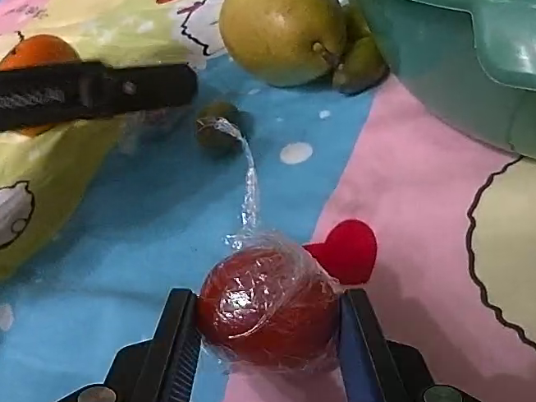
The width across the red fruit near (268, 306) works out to three centimetres.
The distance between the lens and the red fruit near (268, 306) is eleven centimetres.
